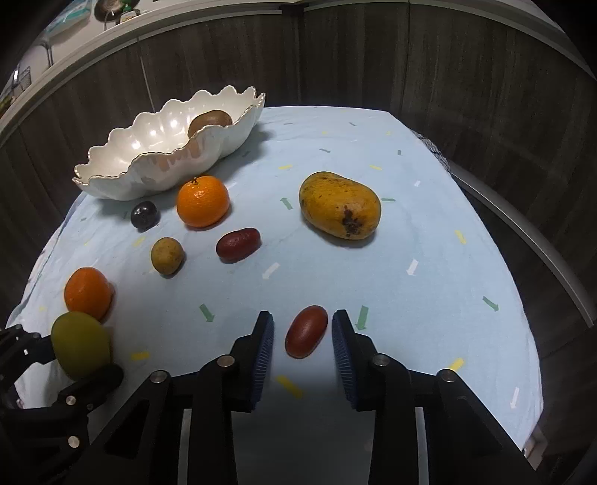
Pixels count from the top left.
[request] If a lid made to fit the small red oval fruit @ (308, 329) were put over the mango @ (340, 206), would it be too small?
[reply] yes
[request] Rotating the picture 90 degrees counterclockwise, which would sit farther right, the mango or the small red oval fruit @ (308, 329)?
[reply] the small red oval fruit
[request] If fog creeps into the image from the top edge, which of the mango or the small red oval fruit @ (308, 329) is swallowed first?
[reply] the mango
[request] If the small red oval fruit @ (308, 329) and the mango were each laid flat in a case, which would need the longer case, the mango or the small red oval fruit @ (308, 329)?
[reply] the mango
